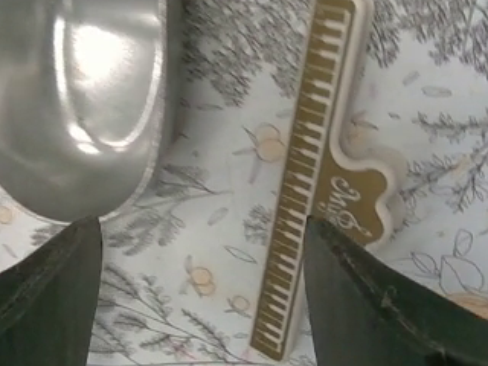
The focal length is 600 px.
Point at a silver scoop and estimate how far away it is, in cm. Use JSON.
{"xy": [73, 55], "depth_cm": 24.5}
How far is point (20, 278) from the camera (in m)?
0.101
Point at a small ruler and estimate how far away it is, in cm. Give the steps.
Location: (337, 186)
Edge pixels: (283, 170), (396, 191)
Size in the image = √((396 − 283)² + (191 − 170)²) = 115 px
Real size ≈ 4.2 cm
Depth = focal length × real size / size in the image = 600 × 4.2 / 115 = 21.9 cm
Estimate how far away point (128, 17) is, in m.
0.233
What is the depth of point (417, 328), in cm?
8.0
